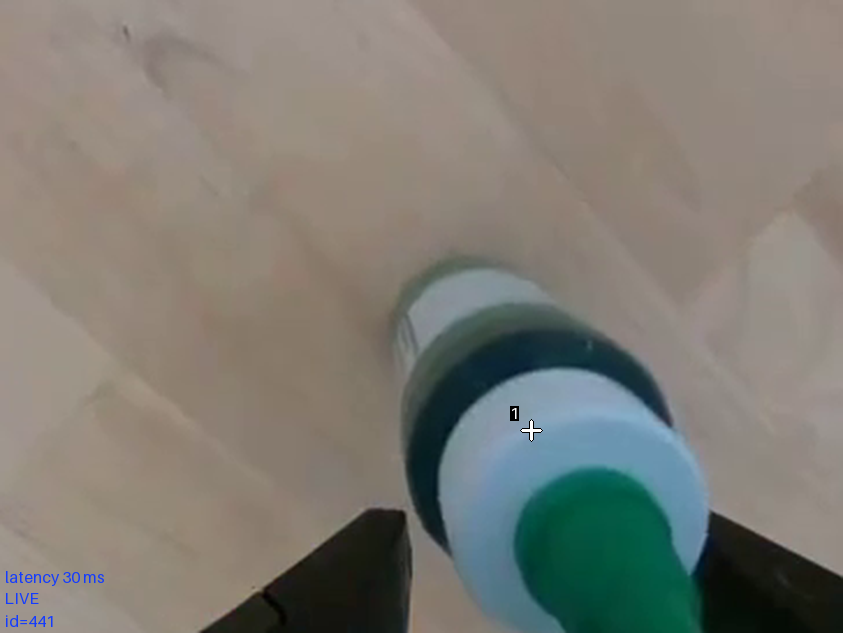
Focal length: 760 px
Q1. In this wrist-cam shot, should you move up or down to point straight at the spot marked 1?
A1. Up.

